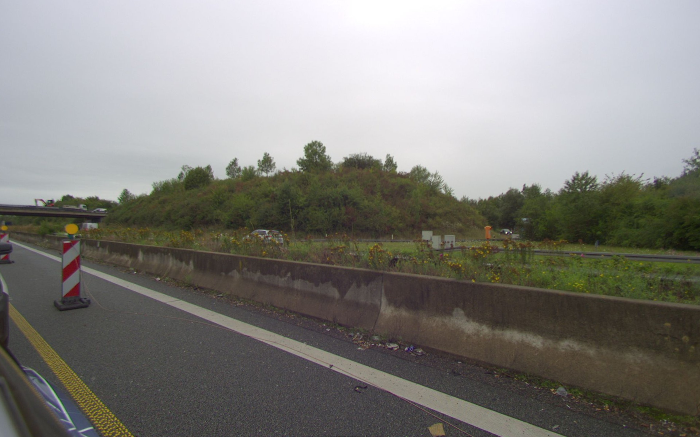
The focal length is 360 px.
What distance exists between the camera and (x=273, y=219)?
57.0 metres

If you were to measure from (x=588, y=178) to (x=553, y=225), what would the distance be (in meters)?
7.32

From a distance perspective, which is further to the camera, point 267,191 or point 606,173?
point 267,191

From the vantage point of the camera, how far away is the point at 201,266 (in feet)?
28.0

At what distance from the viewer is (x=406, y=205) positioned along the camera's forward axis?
64736 mm

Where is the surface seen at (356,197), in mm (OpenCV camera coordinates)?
(1958, -3043, 59264)

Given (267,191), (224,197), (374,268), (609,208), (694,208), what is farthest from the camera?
(224,197)

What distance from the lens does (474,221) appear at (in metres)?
74.1

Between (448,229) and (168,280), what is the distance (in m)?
59.6

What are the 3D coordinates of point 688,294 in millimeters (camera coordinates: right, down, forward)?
(3497, 761, 3695)

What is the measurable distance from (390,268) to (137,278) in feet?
26.3

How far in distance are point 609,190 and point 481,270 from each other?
4053 centimetres

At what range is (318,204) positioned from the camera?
59641 mm

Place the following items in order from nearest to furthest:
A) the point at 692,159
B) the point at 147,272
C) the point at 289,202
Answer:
1. the point at 147,272
2. the point at 692,159
3. the point at 289,202

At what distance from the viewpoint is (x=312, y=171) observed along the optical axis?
7461cm

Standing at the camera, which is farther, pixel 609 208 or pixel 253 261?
pixel 609 208

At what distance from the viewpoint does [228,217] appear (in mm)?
63010

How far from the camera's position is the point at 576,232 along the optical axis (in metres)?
38.9

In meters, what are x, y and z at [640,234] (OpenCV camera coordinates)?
(23.99, 1.34, 29.55)

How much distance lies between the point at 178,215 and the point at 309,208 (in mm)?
31914

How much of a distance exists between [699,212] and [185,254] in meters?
32.5

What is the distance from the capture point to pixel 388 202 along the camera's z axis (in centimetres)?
6787
